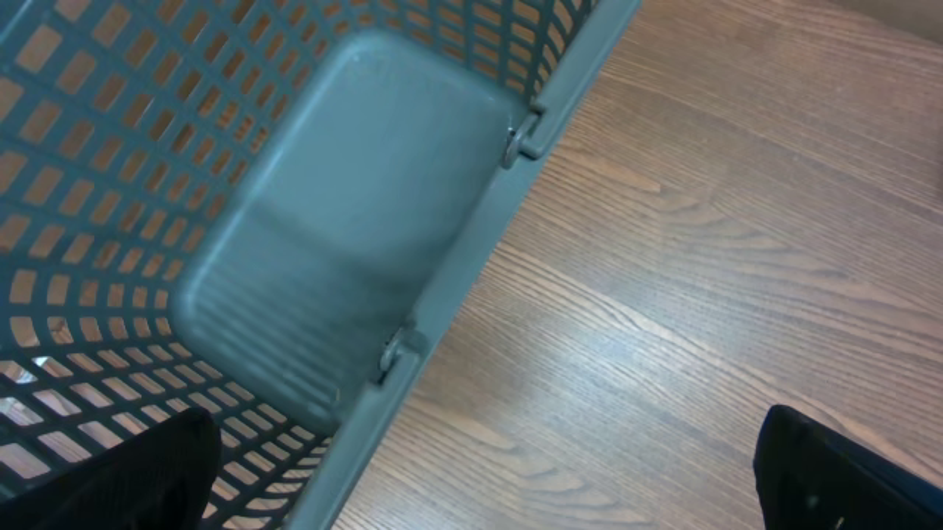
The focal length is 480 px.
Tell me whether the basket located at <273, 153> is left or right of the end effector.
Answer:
left
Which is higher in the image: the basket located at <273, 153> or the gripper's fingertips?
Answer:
the basket located at <273, 153>
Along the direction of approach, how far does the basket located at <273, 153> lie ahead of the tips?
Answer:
39.9 centimeters
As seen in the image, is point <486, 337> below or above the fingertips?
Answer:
above
